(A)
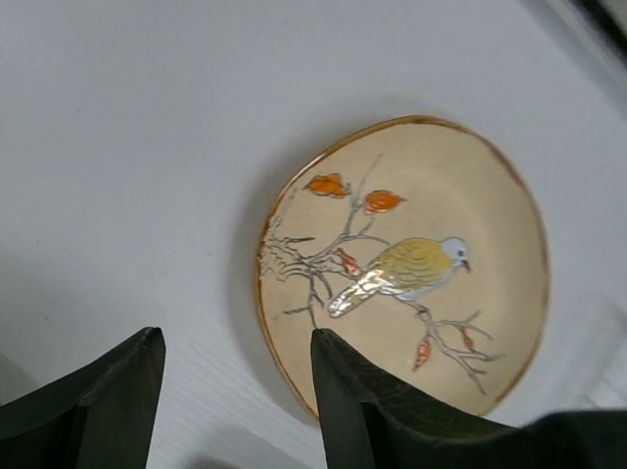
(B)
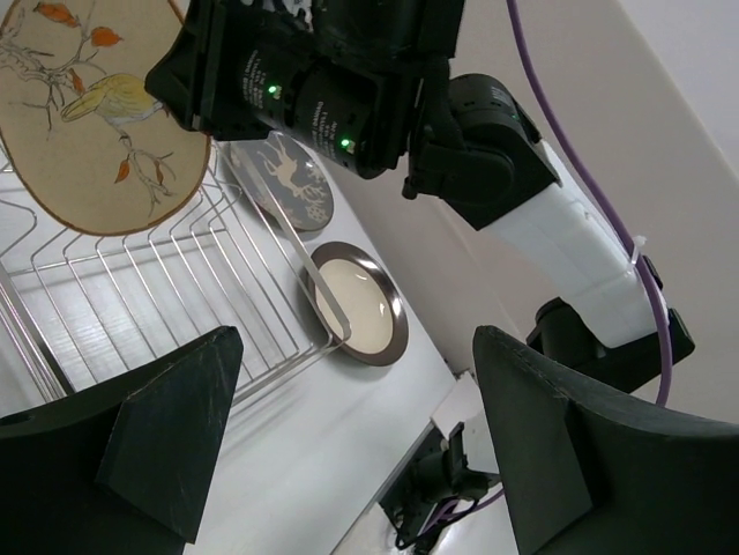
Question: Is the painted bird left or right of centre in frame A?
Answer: right

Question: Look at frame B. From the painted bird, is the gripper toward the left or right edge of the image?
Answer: right

